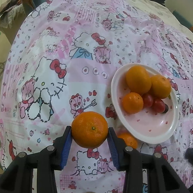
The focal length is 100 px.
**Question:** depth from camera for the round orange mandarin @ (90, 129)
Roughly is fine.
**Answer:** about 99 mm

**Question:** Quick one: is the round orange mandarin @ (90, 129) under 30 mm wide? Answer yes or no.
**Answer:** no

**Question:** i need the depth for the pink-and-white fabric cloth @ (49, 84)
Roughly is fine.
**Answer:** about 176 mm

